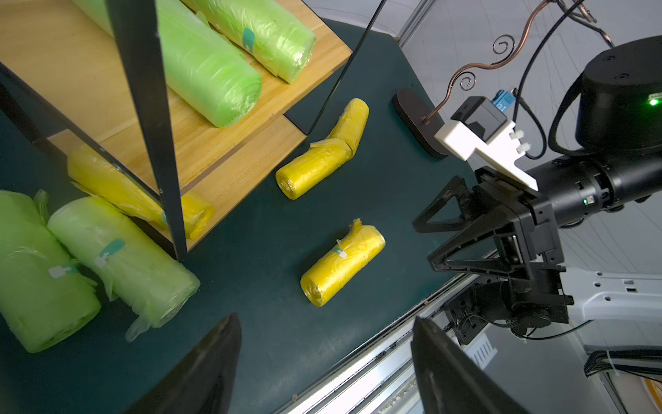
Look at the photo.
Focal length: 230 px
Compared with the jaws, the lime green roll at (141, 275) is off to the left.
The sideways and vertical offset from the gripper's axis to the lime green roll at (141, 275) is 178 mm to the left and 73 mm down.
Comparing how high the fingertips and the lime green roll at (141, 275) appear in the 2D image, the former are lower.
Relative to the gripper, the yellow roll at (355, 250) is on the right.
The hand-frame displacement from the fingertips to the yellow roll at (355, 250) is 41 mm to the right, 128 mm down and 209 mm forward.
